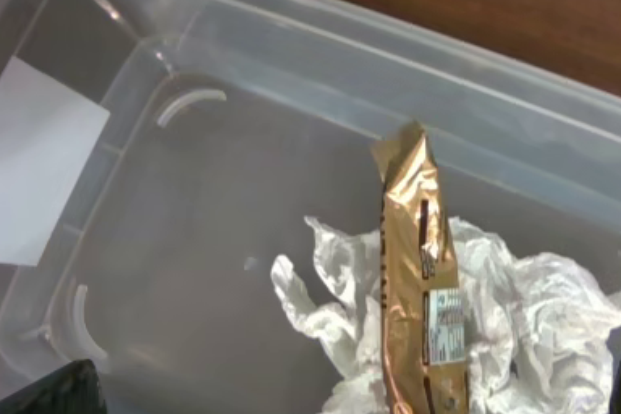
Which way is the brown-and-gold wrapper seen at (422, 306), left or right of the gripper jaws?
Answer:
right
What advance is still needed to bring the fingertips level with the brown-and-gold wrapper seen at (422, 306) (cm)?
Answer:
about 10.0 cm
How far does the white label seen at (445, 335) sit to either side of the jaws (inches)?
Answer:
right 1.4 in
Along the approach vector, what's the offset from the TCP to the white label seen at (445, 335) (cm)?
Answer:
about 9.8 cm
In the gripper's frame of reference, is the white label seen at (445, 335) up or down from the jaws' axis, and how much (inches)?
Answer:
down 2.8 in
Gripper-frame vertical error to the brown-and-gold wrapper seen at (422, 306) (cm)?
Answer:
down 5.9 cm
